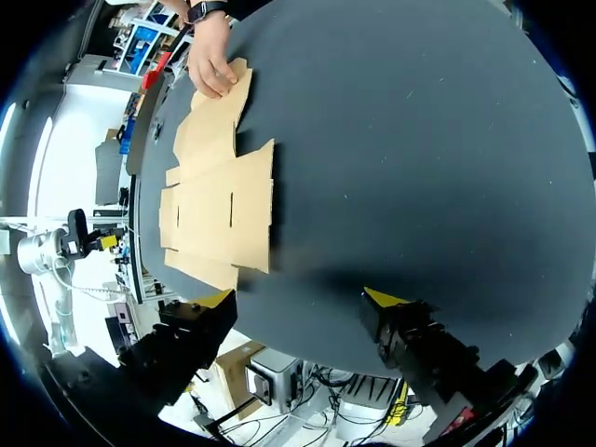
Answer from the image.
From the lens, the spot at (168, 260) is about 37.3 cm away.
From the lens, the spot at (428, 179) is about 12.2 cm away.
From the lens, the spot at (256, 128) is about 22.1 cm away.
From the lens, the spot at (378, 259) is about 14.5 cm away.
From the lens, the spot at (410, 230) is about 13.2 cm away.
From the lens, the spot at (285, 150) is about 19.6 cm away.
